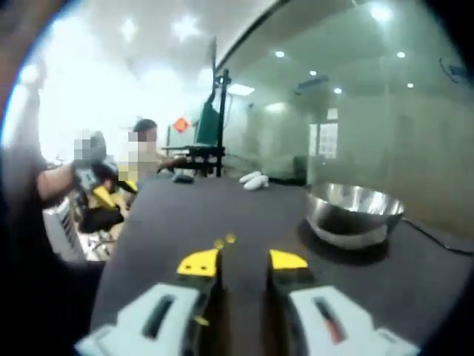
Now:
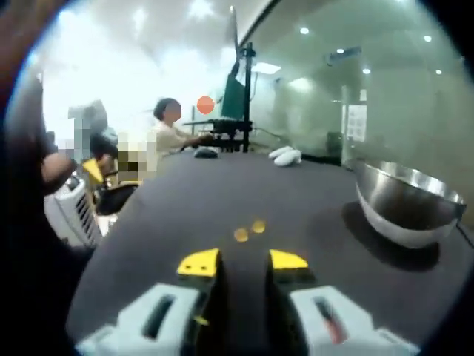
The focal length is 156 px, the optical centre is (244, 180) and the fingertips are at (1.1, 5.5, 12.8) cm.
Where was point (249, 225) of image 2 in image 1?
[224, 237]
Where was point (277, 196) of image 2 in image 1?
[245, 216]
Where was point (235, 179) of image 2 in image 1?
[210, 203]
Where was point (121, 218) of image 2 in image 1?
[122, 232]
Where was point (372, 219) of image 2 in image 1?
[318, 232]
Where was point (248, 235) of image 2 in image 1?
[223, 244]
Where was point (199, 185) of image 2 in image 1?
[181, 207]
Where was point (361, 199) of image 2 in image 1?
[309, 216]
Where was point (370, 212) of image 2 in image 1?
[315, 228]
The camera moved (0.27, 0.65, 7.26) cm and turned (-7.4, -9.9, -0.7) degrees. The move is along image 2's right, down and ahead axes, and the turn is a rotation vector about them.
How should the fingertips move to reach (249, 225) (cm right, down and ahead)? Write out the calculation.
Match in image 1: (224, 237)
Lens distortion: too large to triangulate
Depth ≈ 18.9 cm
Right of the camera ≈ 0.7 cm
Down from the camera ≈ 5.7 cm
Offset = (right, down, depth) - fingertips = (0.7, 5.7, 18.9) - (1.1, 5.5, 12.8) = (-0.4, 0.2, 6.1) cm
If I closed now, would that point be between the fingertips? no
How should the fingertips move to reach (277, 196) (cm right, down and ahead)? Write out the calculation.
Match in image 1: (245, 216)
Lens distortion: small
Without the rotation = (245, 216) rotated by (7.4, 9.9, 0.7) degrees = (272, 196)
Parallax in x = 272 - 277 = -5 px, too small to triangulate
Depth ≈ 28.0 cm
Right of the camera ≈ 6.1 cm
Down from the camera ≈ 2.9 cm
Offset = (right, down, depth) - fingertips = (6.1, 2.9, 28.0) - (1.1, 5.5, 12.8) = (5.0, -2.6, 15.2) cm
If I closed now, would that point be between the fingertips? no
